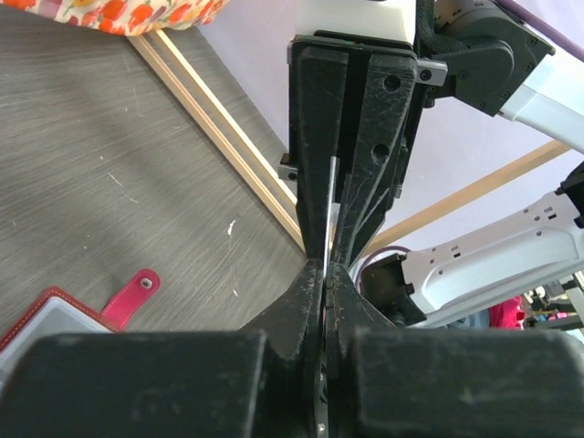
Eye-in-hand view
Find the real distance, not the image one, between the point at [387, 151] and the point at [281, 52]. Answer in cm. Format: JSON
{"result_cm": 56.5}

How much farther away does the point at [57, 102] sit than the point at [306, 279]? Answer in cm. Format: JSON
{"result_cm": 27.5}

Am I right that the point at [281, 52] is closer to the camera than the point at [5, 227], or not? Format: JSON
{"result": false}

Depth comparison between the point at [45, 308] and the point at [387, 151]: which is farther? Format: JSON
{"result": "point at [45, 308]"}

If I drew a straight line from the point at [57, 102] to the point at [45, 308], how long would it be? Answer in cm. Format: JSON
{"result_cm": 21.2}

